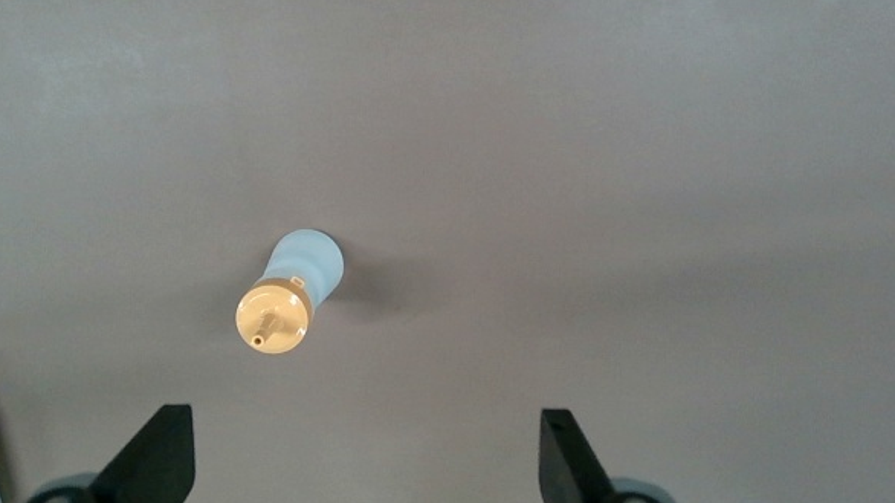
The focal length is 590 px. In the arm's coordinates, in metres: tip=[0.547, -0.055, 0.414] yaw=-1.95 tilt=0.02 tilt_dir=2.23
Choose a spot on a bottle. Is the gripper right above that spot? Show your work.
Bottle: pixel (306, 265)
Spot straight below the gripper: (399, 209)
Gap right in the image ~ -0.076 m
Gap up in the image ~ -0.033 m
Image right, in the arm's axes = (cos(yaw), sin(yaw)) = (cos(-1.95), sin(-1.95)) = (-0.370, -0.929)
Image up, in the arm's axes = (-sin(yaw), cos(yaw)) = (0.929, -0.370)
Move = gap right * image right + gap up * image up = -0.076 * (-0.370, -0.929) + (-0.033) * (0.929, -0.370) = (-0.003, 0.083) m
Target = tip + move = (0.547, -0.055) + (-0.003, 0.083) = (0.544, 0.028) m
Distance to move = sqrt((-0.003)**2 + 0.083**2) = 0.083 m
Lined up (within 0.02 m)? 0.083 >= 0.02, so no
